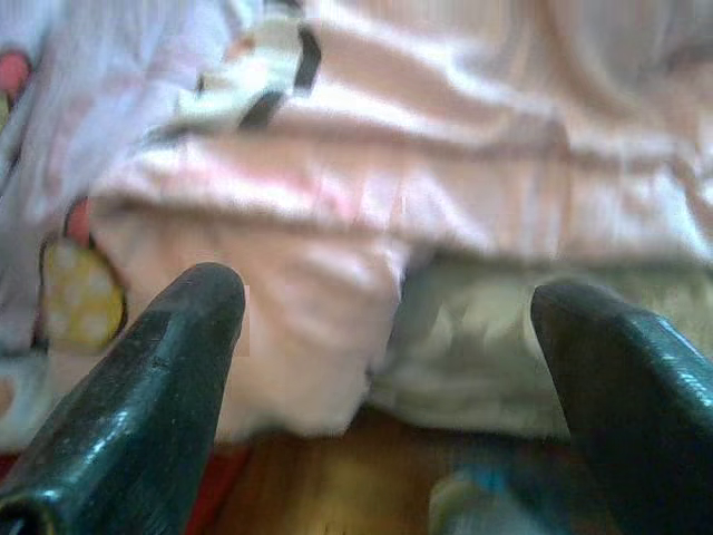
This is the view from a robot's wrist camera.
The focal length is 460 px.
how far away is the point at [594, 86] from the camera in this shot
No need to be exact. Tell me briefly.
Depth: 0.22 m.
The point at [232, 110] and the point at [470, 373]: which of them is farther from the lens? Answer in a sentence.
The point at [470, 373] is further.
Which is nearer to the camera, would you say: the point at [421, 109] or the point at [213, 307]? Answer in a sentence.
The closer one is the point at [213, 307].
